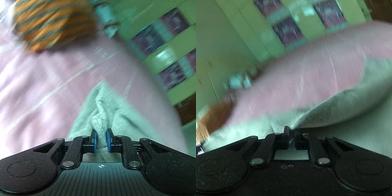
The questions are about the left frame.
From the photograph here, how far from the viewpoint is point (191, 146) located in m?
1.82

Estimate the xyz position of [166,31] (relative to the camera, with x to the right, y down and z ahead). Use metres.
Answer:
(1.058, -1.062, 1.294)

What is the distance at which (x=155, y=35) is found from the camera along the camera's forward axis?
1404 mm

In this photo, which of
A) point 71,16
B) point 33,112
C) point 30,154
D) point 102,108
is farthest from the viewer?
point 71,16

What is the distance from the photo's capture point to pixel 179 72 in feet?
4.99

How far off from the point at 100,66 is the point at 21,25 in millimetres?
240

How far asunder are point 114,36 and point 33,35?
76.2 cm

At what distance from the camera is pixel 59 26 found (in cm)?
19.0

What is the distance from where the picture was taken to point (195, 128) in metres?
2.10

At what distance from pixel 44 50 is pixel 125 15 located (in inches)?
70.70

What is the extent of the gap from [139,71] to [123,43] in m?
0.38

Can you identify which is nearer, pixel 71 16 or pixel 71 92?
pixel 71 92

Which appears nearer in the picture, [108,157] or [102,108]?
[108,157]

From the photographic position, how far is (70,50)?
24.9 cm

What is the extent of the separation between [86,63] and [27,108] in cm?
19.3

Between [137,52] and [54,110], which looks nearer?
[54,110]

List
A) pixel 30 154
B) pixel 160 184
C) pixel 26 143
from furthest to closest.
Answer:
pixel 26 143 → pixel 30 154 → pixel 160 184

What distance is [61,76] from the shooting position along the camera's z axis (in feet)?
0.59

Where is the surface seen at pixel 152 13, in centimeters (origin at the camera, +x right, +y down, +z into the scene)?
(81.3, -133.0, 123.5)

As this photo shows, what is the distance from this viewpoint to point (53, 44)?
0.20 m

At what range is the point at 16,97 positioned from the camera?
0.347 ft

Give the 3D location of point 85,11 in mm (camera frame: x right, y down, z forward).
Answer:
(-38, -255, 258)

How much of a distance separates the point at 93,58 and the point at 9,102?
0.856 ft
